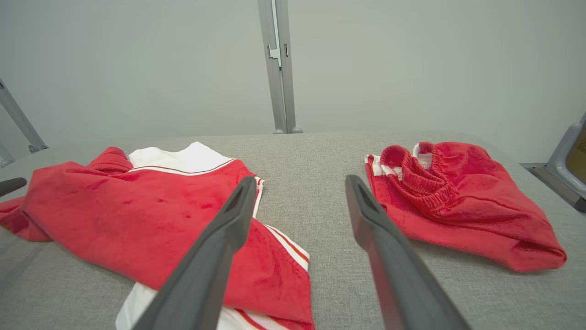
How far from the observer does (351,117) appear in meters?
0.690

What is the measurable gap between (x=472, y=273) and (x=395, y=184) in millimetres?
104

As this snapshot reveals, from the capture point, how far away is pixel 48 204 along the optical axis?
0.773ft

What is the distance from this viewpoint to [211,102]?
2.223 feet

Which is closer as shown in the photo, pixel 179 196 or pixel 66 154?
pixel 179 196

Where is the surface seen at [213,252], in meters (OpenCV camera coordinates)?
(-0.026, 0.029, 0.071)

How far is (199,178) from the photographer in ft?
0.986

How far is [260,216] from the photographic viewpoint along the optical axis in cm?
25.4

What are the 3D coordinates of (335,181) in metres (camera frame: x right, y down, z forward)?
(0.057, 0.025, 0.298)

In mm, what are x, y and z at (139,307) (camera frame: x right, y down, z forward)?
(-121, 114, 171)

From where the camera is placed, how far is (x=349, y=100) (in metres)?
0.661

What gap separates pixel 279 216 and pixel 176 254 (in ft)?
0.352

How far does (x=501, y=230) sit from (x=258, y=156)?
0.303 metres

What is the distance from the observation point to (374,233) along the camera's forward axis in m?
0.076

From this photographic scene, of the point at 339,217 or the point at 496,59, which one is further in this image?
the point at 496,59

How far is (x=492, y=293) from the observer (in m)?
0.178

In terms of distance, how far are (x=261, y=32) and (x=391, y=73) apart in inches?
14.33

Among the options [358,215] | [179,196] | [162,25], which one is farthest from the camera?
[162,25]

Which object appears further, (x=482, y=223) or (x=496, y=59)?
(x=496, y=59)

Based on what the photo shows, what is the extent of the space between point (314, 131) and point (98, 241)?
596mm

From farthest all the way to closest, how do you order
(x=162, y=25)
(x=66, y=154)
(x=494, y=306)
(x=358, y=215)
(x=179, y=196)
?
(x=162, y=25) > (x=66, y=154) > (x=179, y=196) > (x=494, y=306) > (x=358, y=215)

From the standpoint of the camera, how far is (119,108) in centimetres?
68.9

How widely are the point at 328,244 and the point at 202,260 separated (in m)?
0.172
